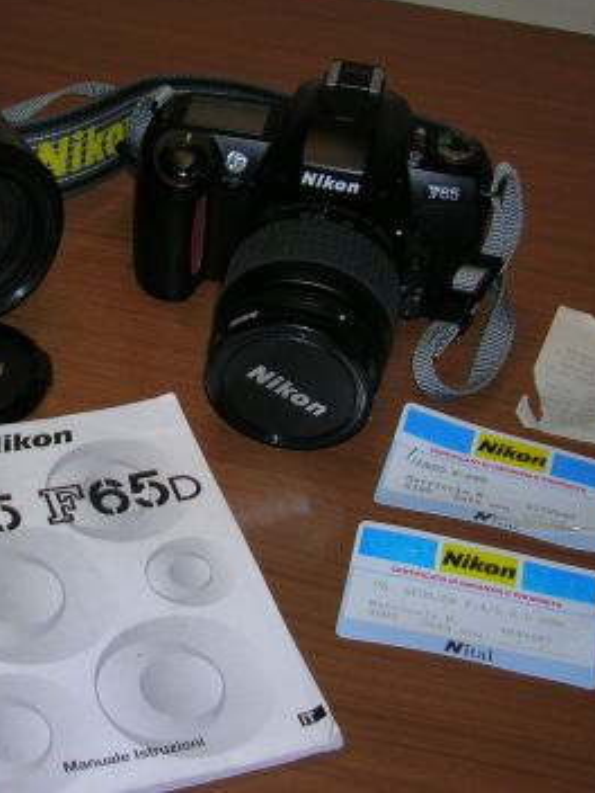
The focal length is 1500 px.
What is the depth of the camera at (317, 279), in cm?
56.9
